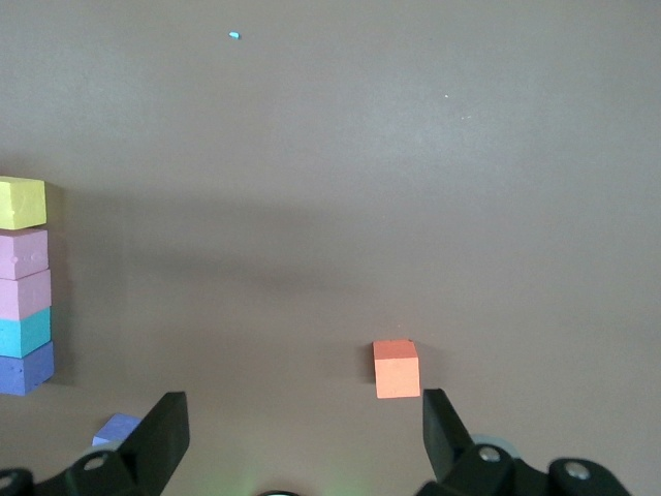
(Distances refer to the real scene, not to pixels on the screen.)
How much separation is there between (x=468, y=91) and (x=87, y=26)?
1.674 feet

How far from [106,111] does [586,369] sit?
78.8cm

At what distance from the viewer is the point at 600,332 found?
58.1cm

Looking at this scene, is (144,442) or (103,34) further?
(103,34)

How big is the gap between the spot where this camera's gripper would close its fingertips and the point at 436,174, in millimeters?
441

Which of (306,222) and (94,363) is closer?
(306,222)

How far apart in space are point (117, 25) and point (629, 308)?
2.657ft

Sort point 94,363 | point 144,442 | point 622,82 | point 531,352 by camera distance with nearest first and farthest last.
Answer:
point 144,442, point 622,82, point 531,352, point 94,363

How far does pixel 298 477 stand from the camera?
2.176 ft

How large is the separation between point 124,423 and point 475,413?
0.557 m

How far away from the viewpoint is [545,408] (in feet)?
2.010

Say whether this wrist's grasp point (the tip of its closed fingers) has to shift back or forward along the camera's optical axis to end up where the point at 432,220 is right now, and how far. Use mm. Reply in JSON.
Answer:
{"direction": "forward", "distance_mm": 395}

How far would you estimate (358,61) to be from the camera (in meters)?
0.517

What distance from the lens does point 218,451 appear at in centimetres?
65.9

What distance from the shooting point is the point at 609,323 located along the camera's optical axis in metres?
0.578

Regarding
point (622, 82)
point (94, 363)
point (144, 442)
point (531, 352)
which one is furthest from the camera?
point (94, 363)

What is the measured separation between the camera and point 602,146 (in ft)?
1.722

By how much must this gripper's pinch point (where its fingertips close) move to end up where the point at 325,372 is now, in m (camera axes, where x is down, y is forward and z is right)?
(0.130, 0.454, 0.000)

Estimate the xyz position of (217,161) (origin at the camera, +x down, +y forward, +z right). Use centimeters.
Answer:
(-12.2, 55.5, -16.1)

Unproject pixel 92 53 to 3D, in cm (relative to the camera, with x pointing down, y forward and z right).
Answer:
(-26.4, 53.1, -32.3)

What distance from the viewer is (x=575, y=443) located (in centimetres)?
62.3

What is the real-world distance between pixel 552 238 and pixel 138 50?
0.618m

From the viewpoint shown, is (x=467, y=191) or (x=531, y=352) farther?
(x=531, y=352)

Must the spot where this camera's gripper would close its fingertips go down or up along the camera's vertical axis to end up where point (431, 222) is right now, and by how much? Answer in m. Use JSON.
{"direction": "up", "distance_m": 0.097}

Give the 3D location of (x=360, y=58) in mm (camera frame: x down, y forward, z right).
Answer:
(-248, 516, 36)

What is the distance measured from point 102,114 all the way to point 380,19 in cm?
39.6

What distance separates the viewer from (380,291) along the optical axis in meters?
0.585
